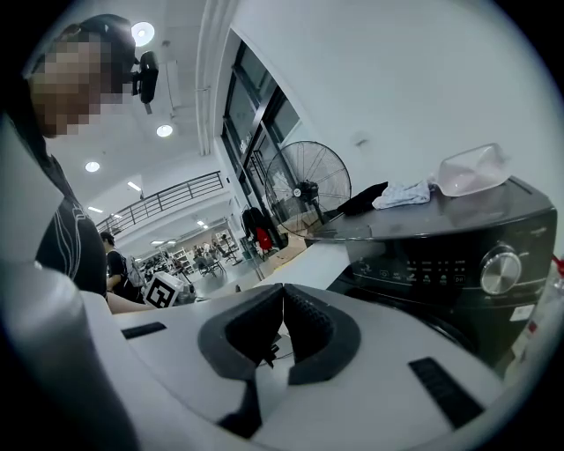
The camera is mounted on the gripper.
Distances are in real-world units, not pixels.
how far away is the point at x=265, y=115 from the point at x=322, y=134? Around 1.51 m
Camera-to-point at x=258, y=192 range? Around 3.73 m
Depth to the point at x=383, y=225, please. Around 0.25 m
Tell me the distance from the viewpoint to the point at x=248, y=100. Around 2.30 m
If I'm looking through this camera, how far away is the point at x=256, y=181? Around 3.58 m
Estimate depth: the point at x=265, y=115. Around 1.92 m
